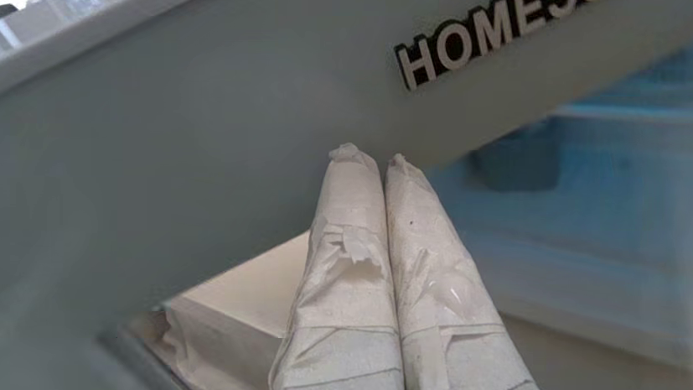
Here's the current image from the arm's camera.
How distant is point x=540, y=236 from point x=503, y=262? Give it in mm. 48 mm
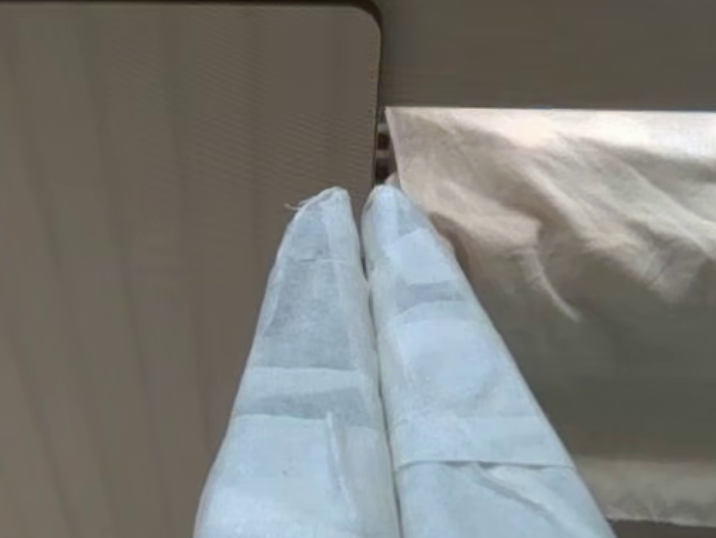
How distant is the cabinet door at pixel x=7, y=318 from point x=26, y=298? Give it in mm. 27 mm
